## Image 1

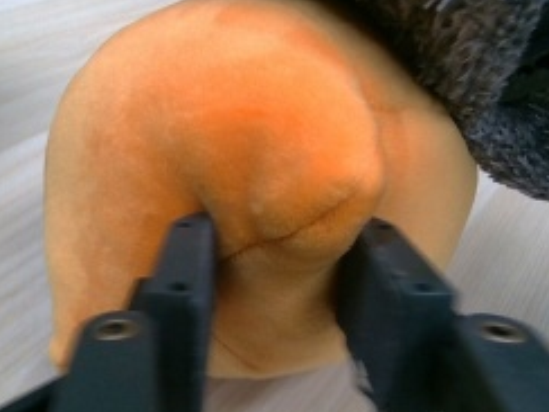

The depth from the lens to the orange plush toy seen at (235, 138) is 8.9 centimetres.
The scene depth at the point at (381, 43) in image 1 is 12.1 centimetres.
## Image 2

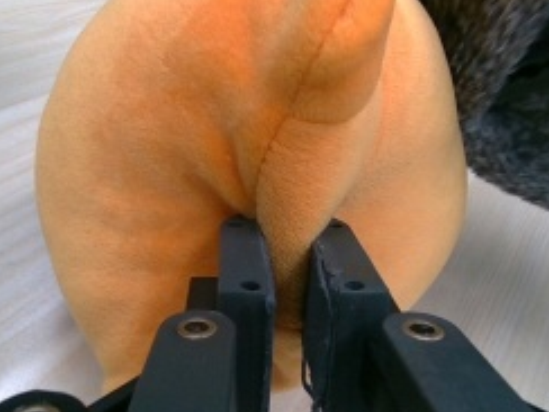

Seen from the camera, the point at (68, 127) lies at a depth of 9.6 centimetres.
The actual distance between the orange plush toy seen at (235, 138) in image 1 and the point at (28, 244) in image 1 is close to 13.2 centimetres.
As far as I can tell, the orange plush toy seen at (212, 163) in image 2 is 9.2 centimetres from the camera.
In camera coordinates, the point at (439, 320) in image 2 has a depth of 7.5 centimetres.
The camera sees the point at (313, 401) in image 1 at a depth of 16.8 centimetres.
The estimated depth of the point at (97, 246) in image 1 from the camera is 10.7 centimetres.
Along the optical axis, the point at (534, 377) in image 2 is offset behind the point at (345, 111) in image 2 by 12.1 centimetres.
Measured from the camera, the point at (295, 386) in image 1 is 17.0 centimetres away.
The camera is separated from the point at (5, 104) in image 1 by 23.5 centimetres.
